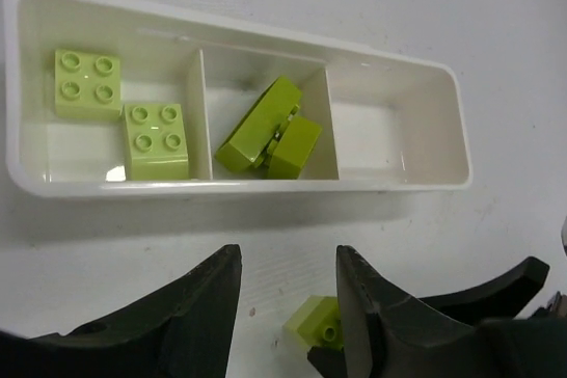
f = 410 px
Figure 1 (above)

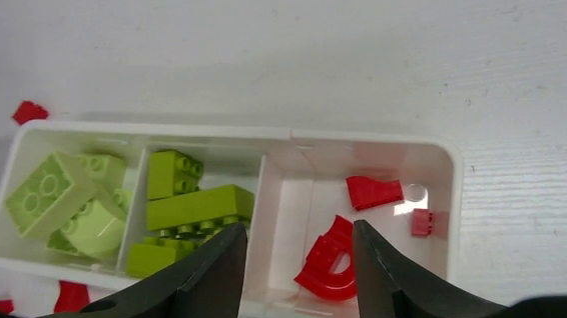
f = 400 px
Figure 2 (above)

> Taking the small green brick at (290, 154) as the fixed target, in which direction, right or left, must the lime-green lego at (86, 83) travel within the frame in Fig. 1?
right
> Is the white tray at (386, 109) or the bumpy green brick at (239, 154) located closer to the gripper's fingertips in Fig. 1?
bumpy green brick
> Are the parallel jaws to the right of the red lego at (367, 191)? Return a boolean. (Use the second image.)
false
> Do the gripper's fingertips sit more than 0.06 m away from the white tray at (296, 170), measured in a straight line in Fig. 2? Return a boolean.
true
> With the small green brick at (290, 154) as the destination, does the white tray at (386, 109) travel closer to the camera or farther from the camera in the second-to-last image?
closer
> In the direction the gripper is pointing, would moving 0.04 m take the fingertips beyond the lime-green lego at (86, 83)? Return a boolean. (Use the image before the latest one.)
false
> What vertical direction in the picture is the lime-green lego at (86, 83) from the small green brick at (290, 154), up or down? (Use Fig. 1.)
up
